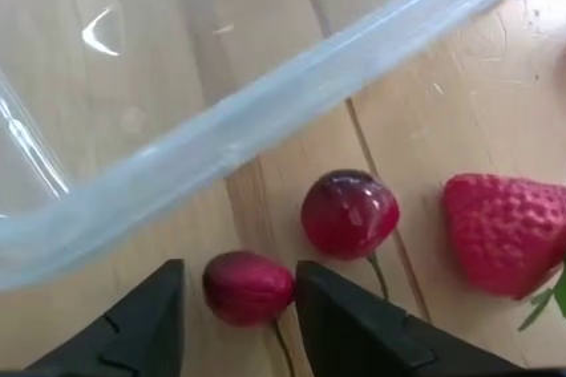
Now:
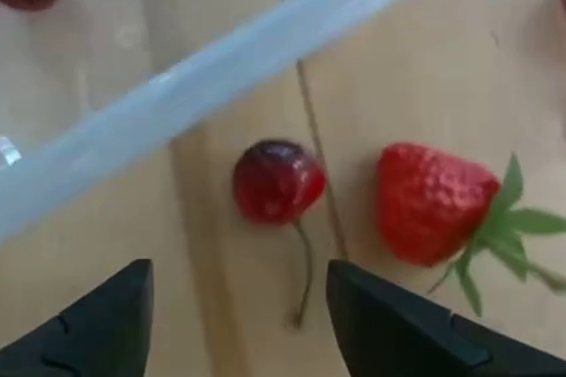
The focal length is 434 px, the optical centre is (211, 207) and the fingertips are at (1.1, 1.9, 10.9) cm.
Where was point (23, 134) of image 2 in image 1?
[79, 167]
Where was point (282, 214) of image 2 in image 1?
[356, 246]
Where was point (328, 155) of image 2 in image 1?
[393, 190]
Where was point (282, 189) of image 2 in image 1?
[355, 219]
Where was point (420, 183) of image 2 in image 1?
[503, 204]
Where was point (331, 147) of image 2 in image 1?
[391, 184]
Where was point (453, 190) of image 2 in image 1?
[544, 207]
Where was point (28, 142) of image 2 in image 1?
[86, 173]
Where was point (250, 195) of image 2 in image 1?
[321, 227]
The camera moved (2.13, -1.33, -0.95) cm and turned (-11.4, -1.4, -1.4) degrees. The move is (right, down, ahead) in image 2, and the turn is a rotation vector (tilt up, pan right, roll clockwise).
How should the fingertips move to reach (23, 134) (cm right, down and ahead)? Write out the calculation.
In image 1: (79, 167)
Lens distortion: small
Without the rotation = (79, 167) rotated by (11.4, 1.4, 1.4) degrees = (88, 74)
Parallax in x = 88 − 23 = 65 px
Pixels from centre = 88 − 211 = -123 px
Depth = (focal length × move right − pixels from centre × move ahead) ÷ parallax = (434 × 2.13 − (-123) × (-0.95)) ÷ 65 = (924.42 − 116.85) ÷ 65 = 807.57 ÷ 65 = 12.4 cm
Right of the camera = (x − centre x) × depth ÷ focal length = (23 − 211) × 12.4 ÷ 434 = -5.4 cm
Down from the camera = (y − centre y) × depth ÷ focal length = (134 − 207) × 12.4 ÷ 434 = -2.1 cm
From the fingertips = (right, down, depth) − fingertips = (-5.4, -2.1, 12.4) − (1.1, 1.9, 10.9) = (-6.5, -4.0, 1.5) cm
Between the fingers? no
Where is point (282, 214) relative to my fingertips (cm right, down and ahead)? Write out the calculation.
In image 1: (356, 246)
Lens distortion: small
Without the rotation = (356, 246) rotated by (11.4, 1.4, 1.4) degrees = (368, 163)
Parallax in x = 368 − 282 = 86 px
Pixels from centre = 368 − 211 = 157 px
Depth = (focal length × move right − pixels from centre × move ahead) ÷ parallax = (434 × 2.13 − 157 × (-0.95)) ÷ 86 = (924.42 − (-149.15)) ÷ 86 = 1073.57 ÷ 86 = 12.5 cm
Right of the camera = (x − centre x) × depth ÷ focal length = (282 − 211) × 12.5 ÷ 434 = 2.0 cm
Down from the camera = (y − centre y) × depth ÷ focal length = (214 − 207) × 12.5 ÷ 434 = 0.2 cm
From the fingertips = (right, down, depth) − fingertips = (2.0, 0.2, 12.5) − (1.1, 1.9, 10.9) = (0.9, -1.7, 1.6) cm
Between the fingers? no
